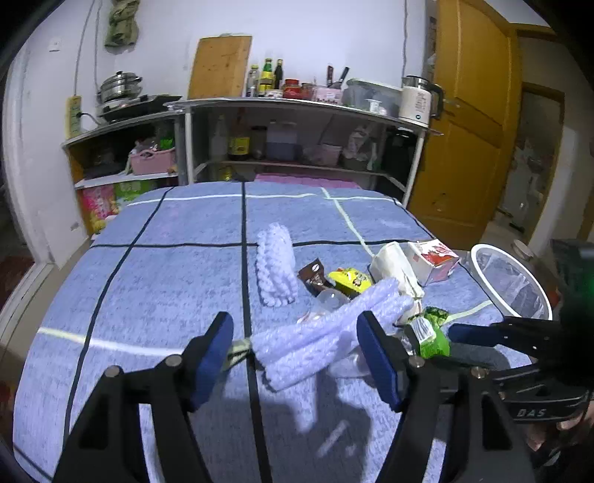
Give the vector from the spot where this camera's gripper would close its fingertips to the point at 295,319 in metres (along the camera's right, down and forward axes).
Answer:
(0.002, 0.024, 0.072)

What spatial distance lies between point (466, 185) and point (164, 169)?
1646mm

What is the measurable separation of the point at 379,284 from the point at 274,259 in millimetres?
105

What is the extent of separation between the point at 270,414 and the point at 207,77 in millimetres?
1369

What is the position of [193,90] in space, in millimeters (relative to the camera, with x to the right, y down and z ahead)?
(-540, -879, 901)

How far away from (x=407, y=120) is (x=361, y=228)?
791 millimetres

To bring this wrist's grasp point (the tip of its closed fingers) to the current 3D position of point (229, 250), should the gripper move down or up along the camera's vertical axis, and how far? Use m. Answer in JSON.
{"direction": "up", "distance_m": 0.040}

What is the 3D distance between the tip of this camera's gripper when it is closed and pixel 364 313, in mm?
42

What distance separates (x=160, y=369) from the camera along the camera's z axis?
6.5cm

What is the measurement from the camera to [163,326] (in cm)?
17.3

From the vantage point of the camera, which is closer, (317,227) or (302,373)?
(302,373)

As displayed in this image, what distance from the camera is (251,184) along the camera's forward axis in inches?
18.02

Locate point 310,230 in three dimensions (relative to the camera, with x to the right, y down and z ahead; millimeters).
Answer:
(24, -35, 329)

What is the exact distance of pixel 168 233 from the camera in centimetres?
29.4

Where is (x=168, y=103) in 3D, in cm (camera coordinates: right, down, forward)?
(-49.0, -58.9, 64.5)

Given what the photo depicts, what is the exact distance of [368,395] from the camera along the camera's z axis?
0.477 feet

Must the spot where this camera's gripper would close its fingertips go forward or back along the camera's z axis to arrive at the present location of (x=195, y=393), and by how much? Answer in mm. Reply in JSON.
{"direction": "back", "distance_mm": 68}

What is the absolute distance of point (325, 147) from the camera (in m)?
1.096

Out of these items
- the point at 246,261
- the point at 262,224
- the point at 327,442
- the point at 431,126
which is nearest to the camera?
the point at 327,442

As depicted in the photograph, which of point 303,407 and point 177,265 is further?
point 177,265

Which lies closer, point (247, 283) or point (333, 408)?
point (333, 408)

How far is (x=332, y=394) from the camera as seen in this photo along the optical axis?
147mm

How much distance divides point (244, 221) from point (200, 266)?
11.4cm

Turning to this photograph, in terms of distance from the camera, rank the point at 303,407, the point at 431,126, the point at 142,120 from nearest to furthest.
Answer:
the point at 303,407, the point at 142,120, the point at 431,126

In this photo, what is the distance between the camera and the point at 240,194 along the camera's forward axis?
1.347 ft

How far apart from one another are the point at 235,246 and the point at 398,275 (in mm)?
196

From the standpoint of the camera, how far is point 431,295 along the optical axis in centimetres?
23.6
